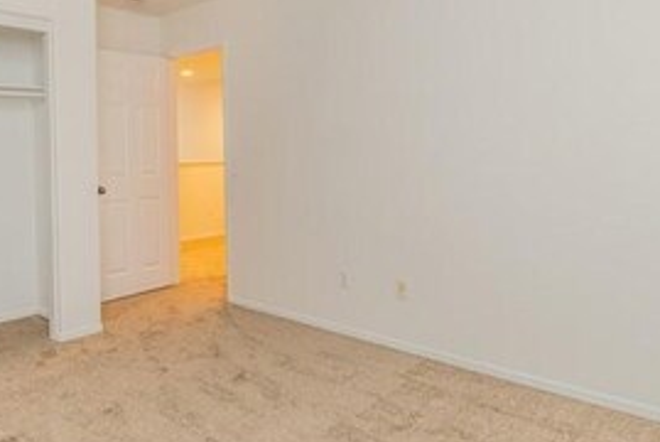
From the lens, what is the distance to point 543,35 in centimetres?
296

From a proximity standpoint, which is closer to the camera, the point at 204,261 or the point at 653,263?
the point at 653,263

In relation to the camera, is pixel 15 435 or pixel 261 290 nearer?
pixel 15 435

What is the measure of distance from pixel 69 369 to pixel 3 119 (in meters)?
2.03

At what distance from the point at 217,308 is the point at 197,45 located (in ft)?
7.12

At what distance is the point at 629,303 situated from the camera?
2.91 m

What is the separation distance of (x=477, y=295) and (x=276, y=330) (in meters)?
1.40

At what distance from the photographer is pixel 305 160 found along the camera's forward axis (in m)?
4.06

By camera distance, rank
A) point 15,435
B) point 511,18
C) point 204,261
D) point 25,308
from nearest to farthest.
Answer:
point 15,435, point 511,18, point 25,308, point 204,261

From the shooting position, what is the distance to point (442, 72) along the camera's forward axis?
333cm

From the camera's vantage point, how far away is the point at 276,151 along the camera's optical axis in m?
4.22

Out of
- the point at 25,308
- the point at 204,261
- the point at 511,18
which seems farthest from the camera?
the point at 204,261

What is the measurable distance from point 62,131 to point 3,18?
0.80m

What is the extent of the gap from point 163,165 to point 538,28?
318 centimetres

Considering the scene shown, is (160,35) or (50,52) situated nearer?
(50,52)

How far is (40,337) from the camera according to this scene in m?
3.74

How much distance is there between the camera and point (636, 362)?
9.61 feet

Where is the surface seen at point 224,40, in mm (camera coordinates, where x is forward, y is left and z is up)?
(4346, 889, 1481)

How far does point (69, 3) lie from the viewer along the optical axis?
11.3ft

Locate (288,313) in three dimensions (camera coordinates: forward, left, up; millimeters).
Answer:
(4303, 362, -646)

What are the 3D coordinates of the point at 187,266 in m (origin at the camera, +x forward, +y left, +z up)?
(5.87, 1.55, -0.44)

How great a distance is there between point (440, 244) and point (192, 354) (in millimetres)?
1631

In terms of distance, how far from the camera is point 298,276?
13.8 ft
